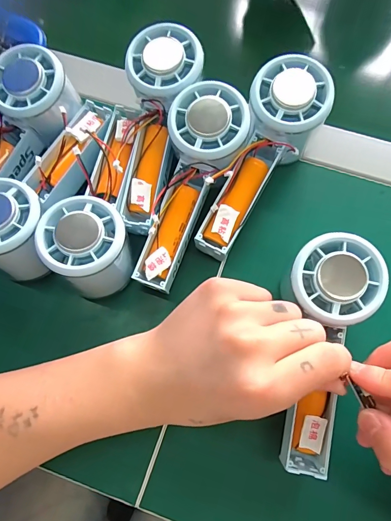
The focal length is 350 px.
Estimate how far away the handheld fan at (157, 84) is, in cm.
26.5
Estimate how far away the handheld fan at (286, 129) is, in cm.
27.3
